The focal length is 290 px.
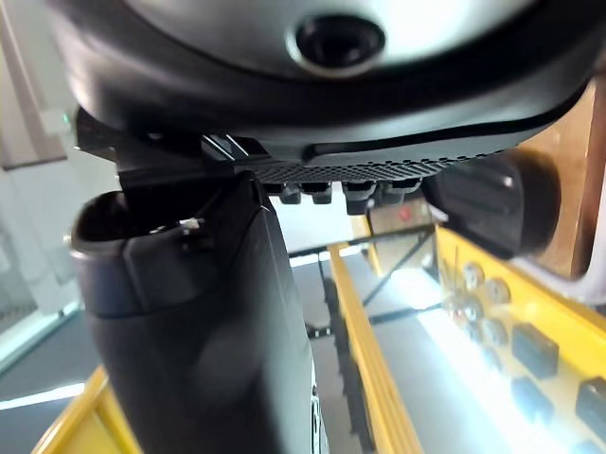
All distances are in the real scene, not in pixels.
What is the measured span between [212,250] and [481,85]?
0.177ft

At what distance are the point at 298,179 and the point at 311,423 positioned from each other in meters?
0.08

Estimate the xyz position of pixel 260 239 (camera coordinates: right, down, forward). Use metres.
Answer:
(-0.012, 0.002, 0.070)

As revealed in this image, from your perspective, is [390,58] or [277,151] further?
[277,151]

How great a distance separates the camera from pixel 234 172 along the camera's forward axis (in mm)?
66

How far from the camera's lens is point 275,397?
0.07 meters

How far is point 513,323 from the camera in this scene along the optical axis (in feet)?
2.72

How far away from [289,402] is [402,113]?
73mm

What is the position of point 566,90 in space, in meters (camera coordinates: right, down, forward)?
(0.047, -0.026, 0.051)

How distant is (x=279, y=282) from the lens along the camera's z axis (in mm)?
77

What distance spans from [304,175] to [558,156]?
355 mm

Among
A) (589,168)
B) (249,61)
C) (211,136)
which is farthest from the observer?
(589,168)

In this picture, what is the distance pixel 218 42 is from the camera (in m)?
0.04

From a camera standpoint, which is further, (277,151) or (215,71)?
(277,151)

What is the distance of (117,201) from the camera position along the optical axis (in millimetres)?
63

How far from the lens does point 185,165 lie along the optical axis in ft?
0.21

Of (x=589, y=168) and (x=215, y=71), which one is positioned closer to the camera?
(x=215, y=71)

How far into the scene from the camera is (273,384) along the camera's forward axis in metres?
0.07

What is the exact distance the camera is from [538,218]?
13.81 inches

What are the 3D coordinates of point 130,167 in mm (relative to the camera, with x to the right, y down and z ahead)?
(-39, -14, 62)

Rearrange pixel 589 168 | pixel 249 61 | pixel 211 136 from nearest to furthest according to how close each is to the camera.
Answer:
1. pixel 249 61
2. pixel 211 136
3. pixel 589 168

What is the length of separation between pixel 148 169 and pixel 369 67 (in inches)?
1.93
